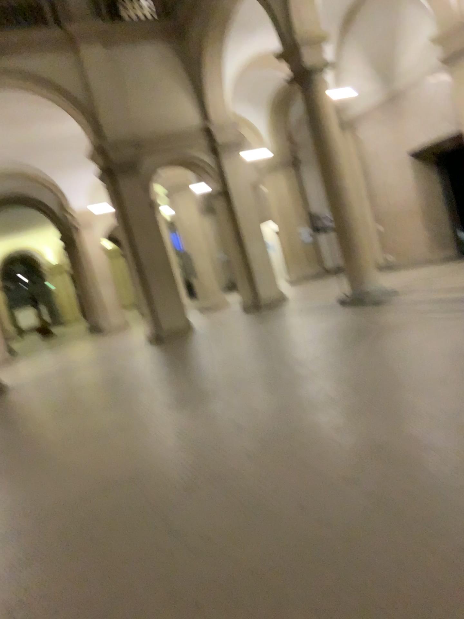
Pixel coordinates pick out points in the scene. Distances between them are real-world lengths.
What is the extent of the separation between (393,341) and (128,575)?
3.42 meters

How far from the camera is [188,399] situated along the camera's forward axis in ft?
16.3

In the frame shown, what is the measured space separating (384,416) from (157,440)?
1782 millimetres

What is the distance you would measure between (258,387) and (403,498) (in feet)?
8.09

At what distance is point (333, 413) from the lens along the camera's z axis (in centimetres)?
367

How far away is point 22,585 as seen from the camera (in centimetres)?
257

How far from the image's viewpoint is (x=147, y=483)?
11.0 ft

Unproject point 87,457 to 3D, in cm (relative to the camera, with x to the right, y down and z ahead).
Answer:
(-116, 124, 415)

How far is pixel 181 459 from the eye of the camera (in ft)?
11.8

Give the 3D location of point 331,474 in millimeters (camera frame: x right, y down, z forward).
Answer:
(549, 936, 2820)

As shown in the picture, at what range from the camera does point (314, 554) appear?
7.18 ft

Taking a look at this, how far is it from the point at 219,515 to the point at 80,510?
3.50 feet

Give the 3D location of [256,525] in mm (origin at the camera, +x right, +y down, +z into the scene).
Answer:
(124, 1086, 2523)

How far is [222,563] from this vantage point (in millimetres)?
2293

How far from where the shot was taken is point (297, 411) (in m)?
3.93

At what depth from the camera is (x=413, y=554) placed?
2.01 m

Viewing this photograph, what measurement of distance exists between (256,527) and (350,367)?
7.69 ft
